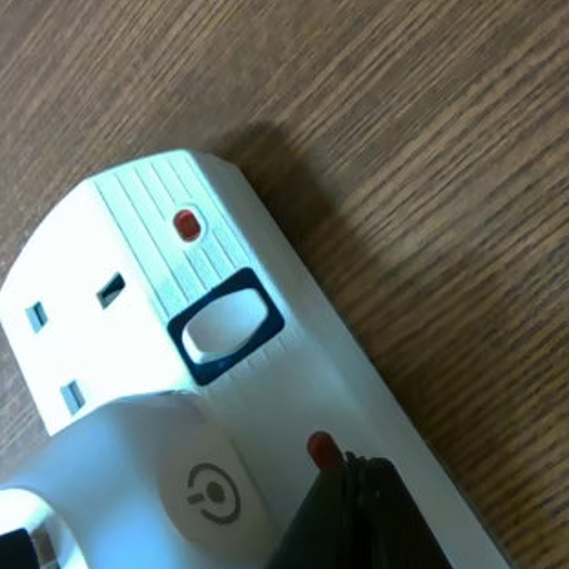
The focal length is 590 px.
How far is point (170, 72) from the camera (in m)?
0.156
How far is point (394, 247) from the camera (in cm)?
12.2
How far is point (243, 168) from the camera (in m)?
0.142
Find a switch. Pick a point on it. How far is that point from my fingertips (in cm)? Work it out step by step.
Where the fingertips would meet: at (357, 487), depth: about 9.5 cm
Switch: at (225, 323), depth: about 11.4 cm
Forward = object depth - fingertip depth = 11.4 - 9.5 = 1.9 cm
Right of the fingertips: about -2.6 cm
Down from the fingertips: about -2.5 cm
Distance = sqrt(forward^2 + right^2 + down^2) = sqrt(1.9^2 + (-2.6)^2 + (-2.5)^2) = 4.1 cm
